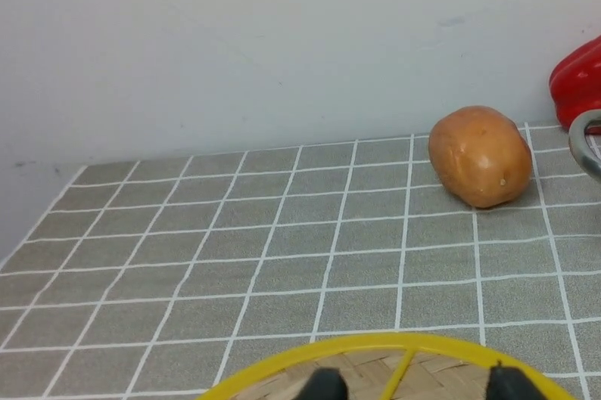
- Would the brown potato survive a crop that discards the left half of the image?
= yes
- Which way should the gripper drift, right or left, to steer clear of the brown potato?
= left
